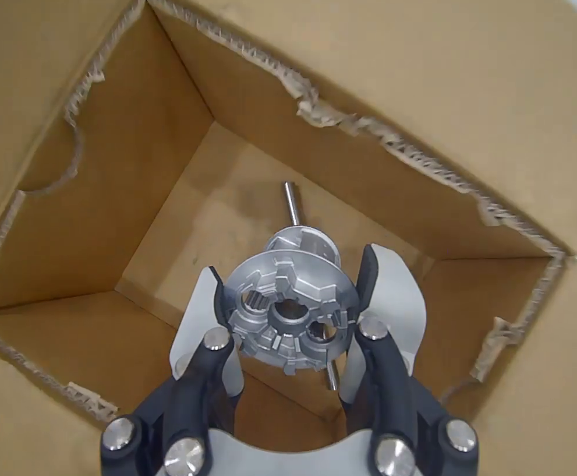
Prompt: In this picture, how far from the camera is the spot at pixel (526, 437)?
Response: 14.4 cm

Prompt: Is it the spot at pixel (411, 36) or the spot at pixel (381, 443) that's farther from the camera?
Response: the spot at pixel (411, 36)

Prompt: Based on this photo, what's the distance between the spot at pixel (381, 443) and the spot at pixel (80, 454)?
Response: 18.2 cm

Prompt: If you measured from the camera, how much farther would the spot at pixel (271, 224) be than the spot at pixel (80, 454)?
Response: 16.3 cm

